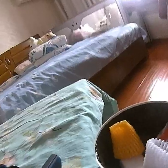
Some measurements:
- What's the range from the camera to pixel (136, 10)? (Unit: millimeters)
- The depth is 2230 mm.
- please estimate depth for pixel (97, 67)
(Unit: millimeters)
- 1135 mm or so.
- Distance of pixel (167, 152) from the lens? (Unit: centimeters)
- About 18.9 cm.
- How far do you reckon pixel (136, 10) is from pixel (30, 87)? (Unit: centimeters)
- Looks like 220.5 cm.
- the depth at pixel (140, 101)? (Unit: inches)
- Maybe 43.1 in.
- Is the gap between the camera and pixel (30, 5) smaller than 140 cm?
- No
